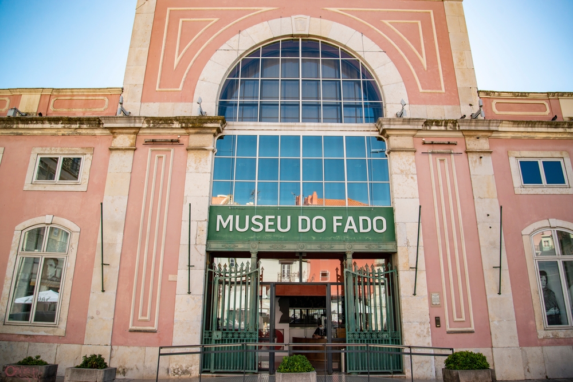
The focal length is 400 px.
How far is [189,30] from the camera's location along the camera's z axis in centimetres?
1538

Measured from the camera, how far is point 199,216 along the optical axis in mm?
13078

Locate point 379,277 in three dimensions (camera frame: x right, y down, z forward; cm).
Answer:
(296, 277, 1291)

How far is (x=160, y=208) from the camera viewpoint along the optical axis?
13234 millimetres

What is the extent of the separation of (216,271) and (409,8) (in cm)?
1228

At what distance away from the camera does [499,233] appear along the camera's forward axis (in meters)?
12.9

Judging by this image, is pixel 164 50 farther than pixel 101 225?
Yes

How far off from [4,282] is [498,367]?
15.4 m

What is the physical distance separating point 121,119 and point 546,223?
577 inches

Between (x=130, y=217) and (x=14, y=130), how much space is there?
5570 millimetres

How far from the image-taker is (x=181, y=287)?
12.5 m

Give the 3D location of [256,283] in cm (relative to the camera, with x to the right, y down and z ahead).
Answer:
(-96, 295, 1289)

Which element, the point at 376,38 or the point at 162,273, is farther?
the point at 376,38

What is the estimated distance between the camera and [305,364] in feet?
32.9

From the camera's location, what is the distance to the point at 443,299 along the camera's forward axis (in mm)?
12453

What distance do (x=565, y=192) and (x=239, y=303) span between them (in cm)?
1139

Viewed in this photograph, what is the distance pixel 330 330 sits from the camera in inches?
502

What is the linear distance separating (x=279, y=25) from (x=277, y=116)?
371cm

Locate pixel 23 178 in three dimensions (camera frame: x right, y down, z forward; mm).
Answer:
(-8977, -430, 13742)

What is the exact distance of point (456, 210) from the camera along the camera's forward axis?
13281 mm

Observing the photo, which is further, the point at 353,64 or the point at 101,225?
the point at 353,64
